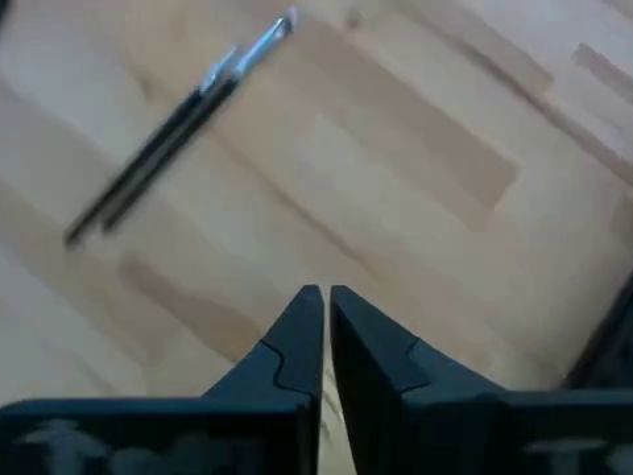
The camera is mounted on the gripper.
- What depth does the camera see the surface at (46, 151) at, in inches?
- 8.5 in.
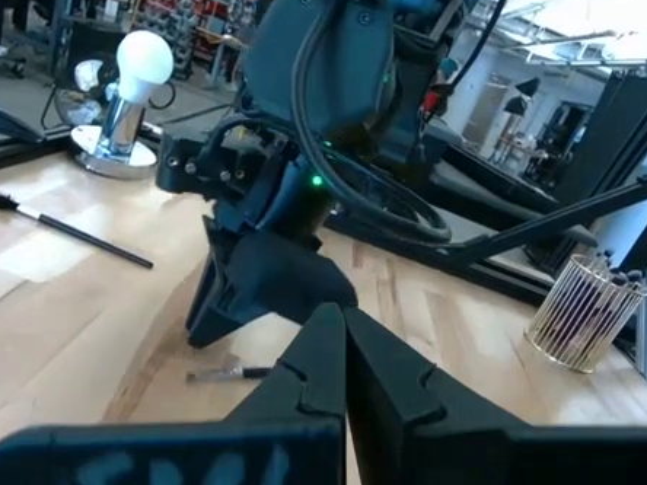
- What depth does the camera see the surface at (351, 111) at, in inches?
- 8.1 in.
